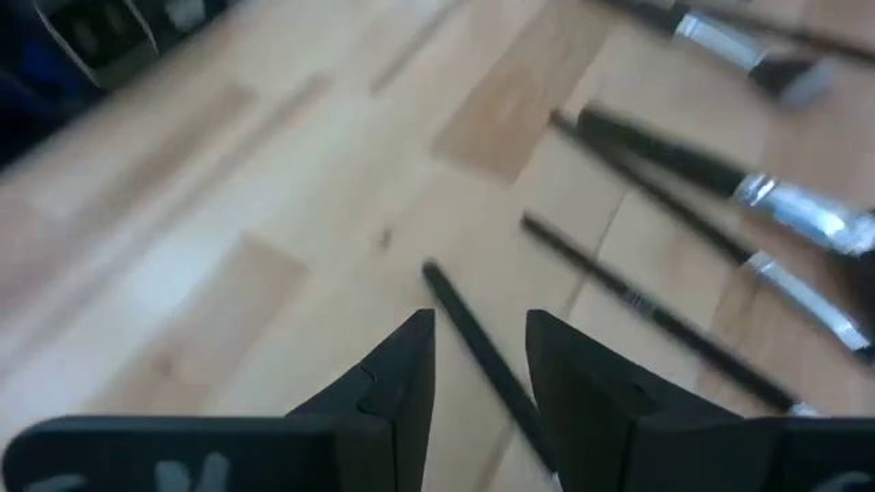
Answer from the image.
With the camera held level facing north, which way from centre lies the thinner brush seen at (748, 258), east or west? east
If you cut the picture in two and binned the half without the silver ferrule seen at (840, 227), which half, left or right, did you bin? left
To move the view from the silver ferrule over to the thin dark makeup brush seen at (490, 361), should the camera pan right or left? left
An arrow in the image starts at the thinner brush seen at (748, 258) and ends at the thin dark makeup brush seen at (490, 361). Ignoring vertical movement, which way does it point, right or left? left
Moving your eyes upward from the bottom of the picture, which do you hit first: the thin dark makeup brush seen at (490, 361) or the thinner brush seen at (748, 258)? the thin dark makeup brush
